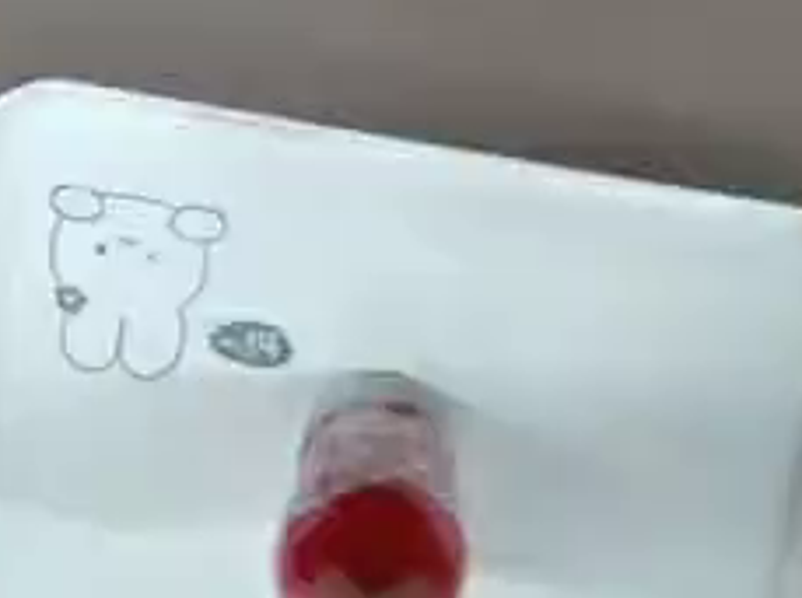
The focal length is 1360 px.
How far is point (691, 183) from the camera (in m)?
0.45
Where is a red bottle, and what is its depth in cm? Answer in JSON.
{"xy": [376, 540], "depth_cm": 33.7}
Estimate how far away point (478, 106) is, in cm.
45.0
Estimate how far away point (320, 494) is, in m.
0.37
